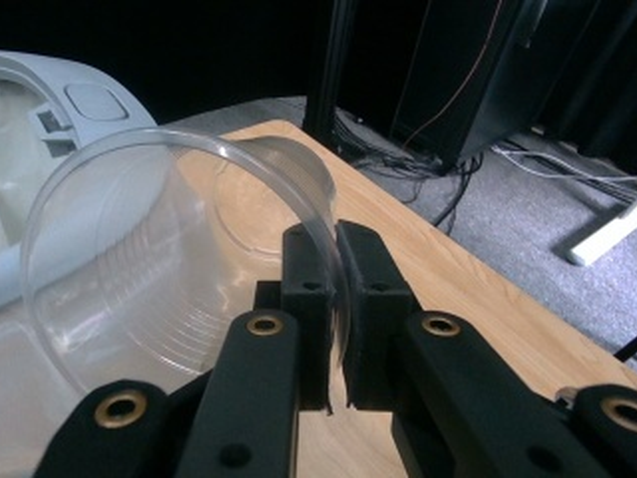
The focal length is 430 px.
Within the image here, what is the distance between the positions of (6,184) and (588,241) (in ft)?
5.346

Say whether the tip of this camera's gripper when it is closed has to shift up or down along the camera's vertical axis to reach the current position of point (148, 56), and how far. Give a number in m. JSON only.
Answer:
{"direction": "up", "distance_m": 0.555}

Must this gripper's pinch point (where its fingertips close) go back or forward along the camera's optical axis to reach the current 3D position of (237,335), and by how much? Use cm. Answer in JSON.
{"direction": "back", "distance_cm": 4.4}

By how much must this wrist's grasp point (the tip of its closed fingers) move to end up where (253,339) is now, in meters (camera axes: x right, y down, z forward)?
(-0.010, 0.010, -0.045)

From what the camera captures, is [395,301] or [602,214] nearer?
[395,301]

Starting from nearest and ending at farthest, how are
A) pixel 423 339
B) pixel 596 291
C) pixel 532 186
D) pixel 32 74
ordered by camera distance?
pixel 423 339 < pixel 32 74 < pixel 596 291 < pixel 532 186

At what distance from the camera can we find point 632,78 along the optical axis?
171.7 centimetres

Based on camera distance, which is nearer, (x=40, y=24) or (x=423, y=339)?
(x=423, y=339)

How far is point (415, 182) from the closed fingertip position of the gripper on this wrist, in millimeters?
1620

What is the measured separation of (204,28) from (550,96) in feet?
4.864

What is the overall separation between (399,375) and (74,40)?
133.8 cm

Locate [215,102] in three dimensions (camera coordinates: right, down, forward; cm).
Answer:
(-36.9, -48.9, 152.4)

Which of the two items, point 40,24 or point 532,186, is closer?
point 40,24

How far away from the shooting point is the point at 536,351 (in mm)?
440

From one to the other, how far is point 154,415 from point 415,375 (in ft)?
0.130

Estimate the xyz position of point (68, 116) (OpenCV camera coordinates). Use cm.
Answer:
(-10.8, -5.3, 17.8)

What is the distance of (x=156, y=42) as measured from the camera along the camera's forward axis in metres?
1.250

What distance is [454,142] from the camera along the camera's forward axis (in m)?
1.613

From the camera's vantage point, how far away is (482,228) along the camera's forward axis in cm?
152.7

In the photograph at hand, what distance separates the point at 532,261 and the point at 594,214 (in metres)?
0.431

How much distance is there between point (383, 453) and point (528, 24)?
1.424m

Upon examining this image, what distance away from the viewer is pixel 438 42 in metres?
1.430

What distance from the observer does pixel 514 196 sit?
66.42 inches

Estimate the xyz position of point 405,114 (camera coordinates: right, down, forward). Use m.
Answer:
(0.321, -0.467, 1.650)

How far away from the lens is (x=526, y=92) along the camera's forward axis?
1.714 m

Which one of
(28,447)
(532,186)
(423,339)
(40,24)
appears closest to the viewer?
(423,339)

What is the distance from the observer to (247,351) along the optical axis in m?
0.066
